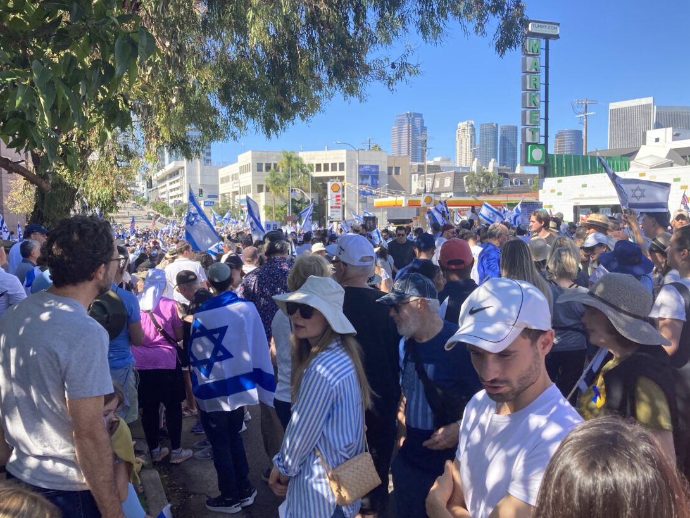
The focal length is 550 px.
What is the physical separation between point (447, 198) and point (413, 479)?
44.2 m

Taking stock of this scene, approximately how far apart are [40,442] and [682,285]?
397 centimetres

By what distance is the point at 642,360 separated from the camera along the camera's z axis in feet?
8.01

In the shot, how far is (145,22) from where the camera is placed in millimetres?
8324

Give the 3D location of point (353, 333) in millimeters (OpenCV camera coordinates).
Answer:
(45, 393, 2921)

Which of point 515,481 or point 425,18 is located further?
point 425,18

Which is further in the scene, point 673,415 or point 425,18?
point 425,18

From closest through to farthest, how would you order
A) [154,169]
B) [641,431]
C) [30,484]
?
1. [641,431]
2. [30,484]
3. [154,169]

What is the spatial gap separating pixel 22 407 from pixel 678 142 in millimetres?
61423

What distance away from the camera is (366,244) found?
459 cm

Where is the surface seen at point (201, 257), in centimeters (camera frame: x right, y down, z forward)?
(-222, -2, 856)

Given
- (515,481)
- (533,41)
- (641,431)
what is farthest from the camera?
(533,41)

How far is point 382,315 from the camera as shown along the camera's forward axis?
3.70 m

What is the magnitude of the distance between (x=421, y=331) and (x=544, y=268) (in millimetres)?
3760

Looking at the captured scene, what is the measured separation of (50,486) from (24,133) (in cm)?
207

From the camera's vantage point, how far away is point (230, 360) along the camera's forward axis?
14.4 ft

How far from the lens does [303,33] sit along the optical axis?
9241mm

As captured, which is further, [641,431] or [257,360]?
[257,360]

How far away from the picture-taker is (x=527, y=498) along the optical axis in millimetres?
1653

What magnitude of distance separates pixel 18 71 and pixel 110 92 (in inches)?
23.9

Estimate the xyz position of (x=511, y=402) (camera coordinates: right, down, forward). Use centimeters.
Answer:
(58, 50, 193)

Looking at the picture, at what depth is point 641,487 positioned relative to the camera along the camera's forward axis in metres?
1.17

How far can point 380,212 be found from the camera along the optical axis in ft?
222
